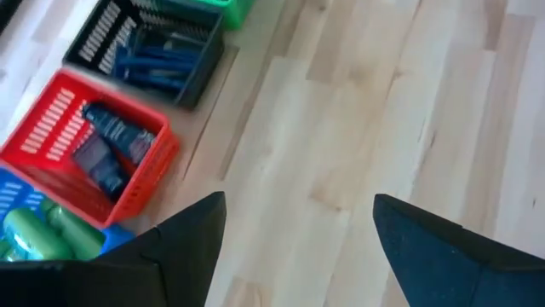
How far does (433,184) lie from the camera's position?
257mm

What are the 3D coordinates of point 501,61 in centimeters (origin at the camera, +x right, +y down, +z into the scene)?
(22.8, -9.5, 27.5)

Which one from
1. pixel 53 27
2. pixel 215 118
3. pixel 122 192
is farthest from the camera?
pixel 53 27

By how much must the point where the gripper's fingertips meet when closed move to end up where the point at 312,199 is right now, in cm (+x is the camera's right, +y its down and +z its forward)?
(2.7, 2.3, 16.2)

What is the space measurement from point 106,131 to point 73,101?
5.9cm

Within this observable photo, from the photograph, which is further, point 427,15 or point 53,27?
point 53,27

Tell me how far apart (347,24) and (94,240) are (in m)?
0.350

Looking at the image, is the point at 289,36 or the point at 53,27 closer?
the point at 289,36

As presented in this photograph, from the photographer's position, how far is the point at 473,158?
257 millimetres

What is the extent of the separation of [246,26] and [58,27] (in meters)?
0.274

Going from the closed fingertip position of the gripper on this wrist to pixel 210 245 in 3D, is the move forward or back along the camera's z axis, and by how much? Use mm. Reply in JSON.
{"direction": "back", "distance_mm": 20}

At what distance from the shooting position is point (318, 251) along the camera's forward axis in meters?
0.259

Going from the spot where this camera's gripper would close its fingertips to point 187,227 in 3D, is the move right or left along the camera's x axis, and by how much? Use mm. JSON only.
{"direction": "left", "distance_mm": 34}

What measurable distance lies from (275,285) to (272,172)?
107mm

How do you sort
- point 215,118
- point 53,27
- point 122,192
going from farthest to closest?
point 53,27 → point 215,118 → point 122,192

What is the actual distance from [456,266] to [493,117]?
10.54 inches

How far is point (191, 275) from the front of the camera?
0.075m

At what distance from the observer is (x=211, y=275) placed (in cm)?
9.2

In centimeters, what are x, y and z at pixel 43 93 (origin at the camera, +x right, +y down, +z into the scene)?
(-24.0, -6.5, 28.3)

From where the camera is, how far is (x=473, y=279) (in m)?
0.060

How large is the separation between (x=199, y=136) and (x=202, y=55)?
0.284 ft

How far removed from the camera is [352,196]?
0.266 meters

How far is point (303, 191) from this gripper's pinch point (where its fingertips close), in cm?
16.7

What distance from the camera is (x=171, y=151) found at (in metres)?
0.292

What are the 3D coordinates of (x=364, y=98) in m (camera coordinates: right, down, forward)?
(0.094, -0.060, 0.288)

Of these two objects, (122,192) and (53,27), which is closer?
(122,192)

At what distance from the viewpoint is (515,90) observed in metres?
0.266
